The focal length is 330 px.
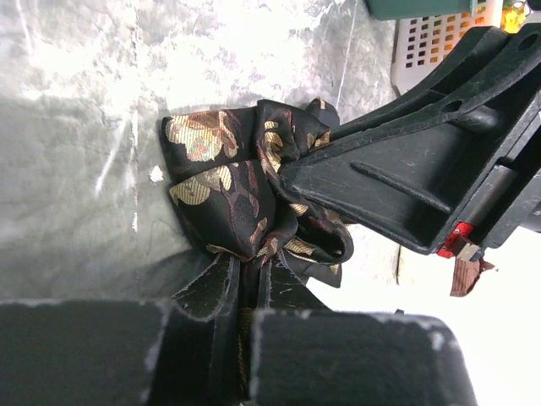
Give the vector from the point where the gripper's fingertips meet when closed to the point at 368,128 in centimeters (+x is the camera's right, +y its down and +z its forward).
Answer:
(5.5, -5.6, 1.5)

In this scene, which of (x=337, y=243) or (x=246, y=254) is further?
(x=337, y=243)

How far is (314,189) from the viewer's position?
0.15m

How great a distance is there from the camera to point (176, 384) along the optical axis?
0.04 metres

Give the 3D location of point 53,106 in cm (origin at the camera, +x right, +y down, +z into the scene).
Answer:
(-5.6, -2.5, 8.5)

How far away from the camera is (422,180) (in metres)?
0.15

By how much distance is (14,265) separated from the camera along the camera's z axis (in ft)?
0.27

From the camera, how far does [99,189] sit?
9.8 centimetres

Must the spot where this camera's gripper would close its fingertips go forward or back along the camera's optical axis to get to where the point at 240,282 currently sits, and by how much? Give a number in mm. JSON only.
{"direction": "back", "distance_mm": 52}

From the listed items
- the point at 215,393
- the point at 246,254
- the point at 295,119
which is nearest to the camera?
the point at 215,393

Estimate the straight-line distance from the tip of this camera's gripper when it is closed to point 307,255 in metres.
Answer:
0.03

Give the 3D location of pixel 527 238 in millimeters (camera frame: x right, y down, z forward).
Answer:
(451, 59, 573)

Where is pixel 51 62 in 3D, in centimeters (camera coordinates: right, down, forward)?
(-5.6, -3.6, 8.3)

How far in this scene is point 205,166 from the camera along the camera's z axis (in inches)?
4.74

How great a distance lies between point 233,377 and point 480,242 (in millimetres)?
126

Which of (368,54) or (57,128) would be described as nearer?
(57,128)

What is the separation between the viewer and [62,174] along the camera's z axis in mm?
88

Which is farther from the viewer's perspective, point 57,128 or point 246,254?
point 246,254

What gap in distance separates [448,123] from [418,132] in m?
0.01

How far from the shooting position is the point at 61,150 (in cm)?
8.8

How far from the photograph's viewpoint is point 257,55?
0.16m

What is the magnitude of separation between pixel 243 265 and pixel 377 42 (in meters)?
0.33

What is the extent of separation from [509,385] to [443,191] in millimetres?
673

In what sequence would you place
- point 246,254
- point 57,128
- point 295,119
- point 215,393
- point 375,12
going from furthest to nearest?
point 375,12, point 295,119, point 246,254, point 57,128, point 215,393

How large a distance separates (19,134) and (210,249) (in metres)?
0.07

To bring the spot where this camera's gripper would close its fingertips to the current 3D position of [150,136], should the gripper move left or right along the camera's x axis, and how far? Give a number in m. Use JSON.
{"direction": "left", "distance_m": 0.034}

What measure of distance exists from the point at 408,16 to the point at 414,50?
97 millimetres
